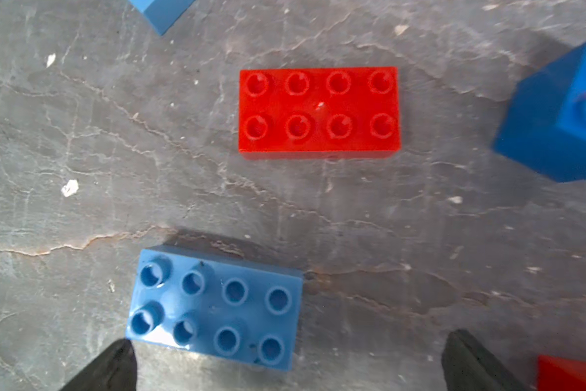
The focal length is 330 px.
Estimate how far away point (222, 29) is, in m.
0.160
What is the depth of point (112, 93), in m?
0.159
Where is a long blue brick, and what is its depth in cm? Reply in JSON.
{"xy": [215, 307], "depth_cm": 12.8}
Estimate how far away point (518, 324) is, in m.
0.139
